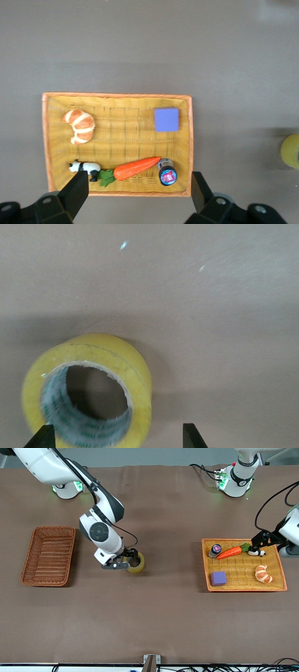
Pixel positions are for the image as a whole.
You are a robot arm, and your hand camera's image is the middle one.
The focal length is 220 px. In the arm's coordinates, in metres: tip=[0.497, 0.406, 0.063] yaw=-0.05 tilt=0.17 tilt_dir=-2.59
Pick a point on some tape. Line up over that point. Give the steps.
Tape: pixel (90, 399)
Going straight down, the gripper lands at: (122, 416)
Offset right in the image ~ -0.044 m
Offset up in the image ~ -0.008 m (measured in the arm's xy plane; from this camera angle, the point appears above the landing spot)
Image right, in the arm's axes = (cos(yaw), sin(yaw)) = (cos(-0.05), sin(-0.05)) = (0.999, -0.050)
Image up, in the arm's axes = (-sin(yaw), cos(yaw)) = (0.050, 0.999)
Move = offset right * image right + offset up * image up = -0.044 * (0.999, -0.050) + (-0.008) * (0.050, 0.999) = (-0.044, -0.006) m
New position = tip + move = (0.497, 0.406) + (-0.044, -0.006) = (0.453, 0.400) m
Length of the move = sqrt((-0.044)**2 + (-0.006)**2) = 0.044 m
Lined up before the move (within 0.02 m)? 0.044 >= 0.02, so no
